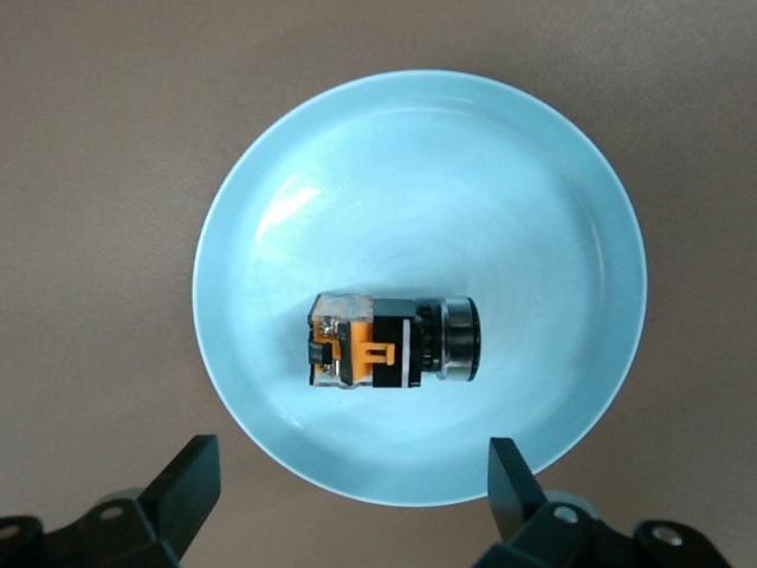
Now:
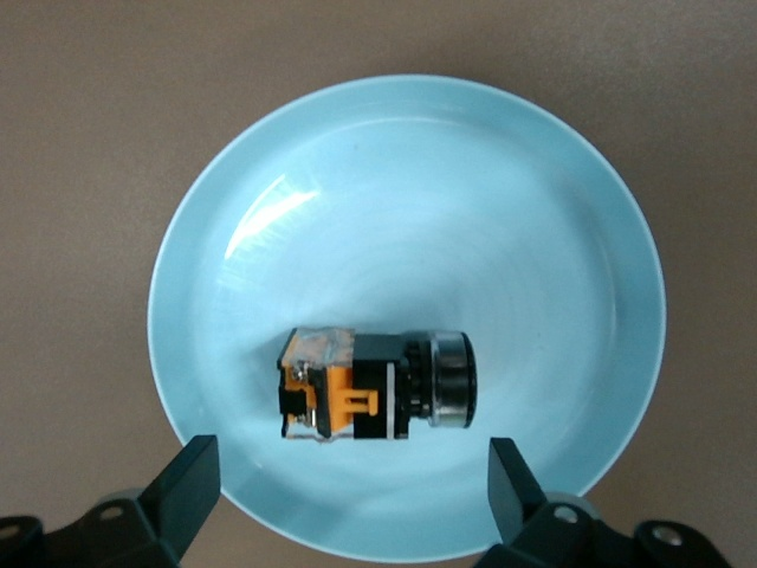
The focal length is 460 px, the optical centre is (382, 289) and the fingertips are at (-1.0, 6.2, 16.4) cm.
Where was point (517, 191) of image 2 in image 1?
[519, 175]
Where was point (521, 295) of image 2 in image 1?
[520, 267]
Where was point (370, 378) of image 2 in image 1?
[388, 333]
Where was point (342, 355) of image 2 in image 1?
[363, 313]
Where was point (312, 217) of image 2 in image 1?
[337, 195]
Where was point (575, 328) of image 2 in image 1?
[568, 298]
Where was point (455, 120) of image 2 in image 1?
[466, 110]
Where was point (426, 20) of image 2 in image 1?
[440, 23]
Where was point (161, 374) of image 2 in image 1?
[202, 331]
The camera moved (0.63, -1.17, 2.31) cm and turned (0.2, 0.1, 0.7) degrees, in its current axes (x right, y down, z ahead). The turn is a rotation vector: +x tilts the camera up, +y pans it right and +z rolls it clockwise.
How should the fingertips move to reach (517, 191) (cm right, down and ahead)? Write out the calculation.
In image 1: (519, 175)
Lens distortion: small
Without the rotation = (519, 175) rotated by (-0.2, -0.1, -0.7) degrees = (517, 175)
Parallax in y = 175 - 191 = -16 px
Pixels from centre = 175 - 289 = -114 px
Depth = (focal length * move down - pixels from centre * move ahead) / parallax = (460 * (-1.17) - (-114) * 2.31) / (-16) = (-538.2 - (-263.34)) / (-16) = -274.86 / (-16) = 17.2 cm
Right of the camera = (x - centre x) * depth / focal length = (517 - 382) * 17.2 / 460 = 5.0 cm
Down from the camera = (y - centre y) * depth / focal length = (191 - 289) * 17.2 / 460 = -3.7 cm
From the fingertips = (right, down, depth) - fingertips = (5.0, -3.7, 17.2) - (-1.0, 6.2, 16.4) = (6.0, -9.9, 0.8) cm
Between the fingers? no
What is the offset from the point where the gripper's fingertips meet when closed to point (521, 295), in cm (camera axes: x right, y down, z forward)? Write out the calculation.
In image 1: (520, 267)
Lens distortion: small
Without the rotation = (520, 267) rotated by (-0.2, -0.1, -0.7) degrees = (519, 267)
Parallax in y = 267 - 295 = -28 px
Pixels from centre = 267 - 289 = -22 px
Depth = (focal length * move down - pixels from centre * move ahead) / parallax = (460 * (-1.17) - (-22) * 2.31) / (-28) = (-538.2 - (-50.82)) / (-28) = -487.38 / (-28) = 17.4 cm
Right of the camera = (x - centre x) * depth / focal length = (521 - 382) * 17.4 / 460 = 5.3 cm
Down from the camera = (y - centre y) * depth / focal length = (295 - 289) * 17.4 / 460 = 0.2 cm
From the fingertips = (right, down, depth) - fingertips = (5.3, 0.2, 17.4) - (-1.0, 6.2, 16.4) = (6.3, -6.0, 1.0) cm
Between the fingers? no
